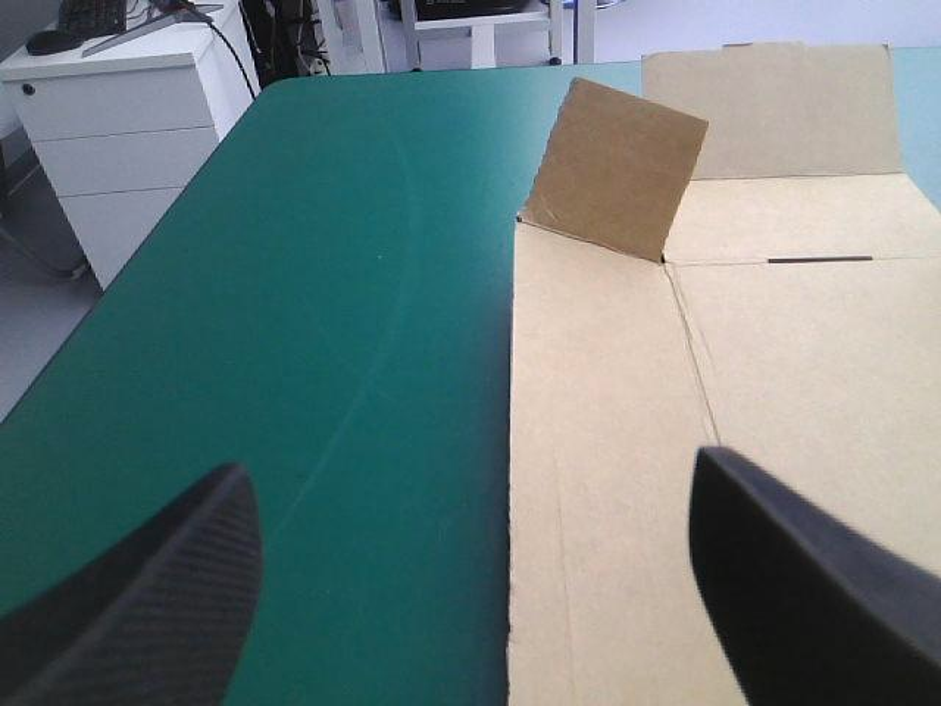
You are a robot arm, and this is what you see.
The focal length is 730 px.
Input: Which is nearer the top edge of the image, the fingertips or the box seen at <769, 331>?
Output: The box seen at <769, 331>.
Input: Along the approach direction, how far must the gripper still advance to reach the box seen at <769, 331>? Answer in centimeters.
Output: Approx. 26.1 centimeters.
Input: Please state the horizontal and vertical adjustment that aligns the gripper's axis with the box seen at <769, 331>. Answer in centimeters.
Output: Right by 16.4 centimeters, then down by 7.4 centimeters.
